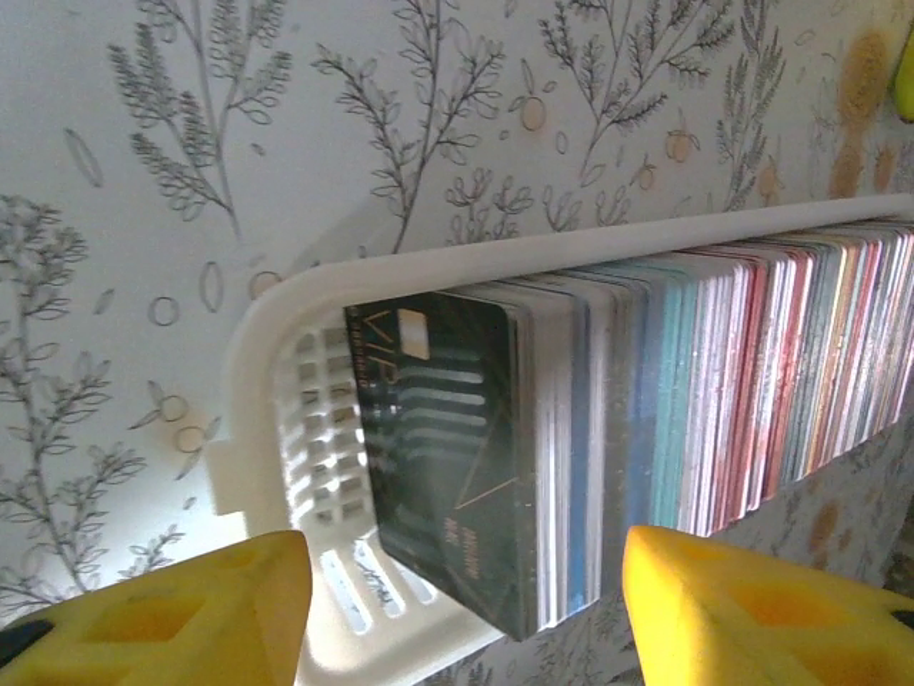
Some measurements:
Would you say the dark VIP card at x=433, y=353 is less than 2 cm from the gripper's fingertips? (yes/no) no
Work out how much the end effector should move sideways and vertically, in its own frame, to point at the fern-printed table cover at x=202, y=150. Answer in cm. Shift 5.6 cm to the left and 5.9 cm up.
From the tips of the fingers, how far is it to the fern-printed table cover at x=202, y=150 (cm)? That's about 9.8 cm.
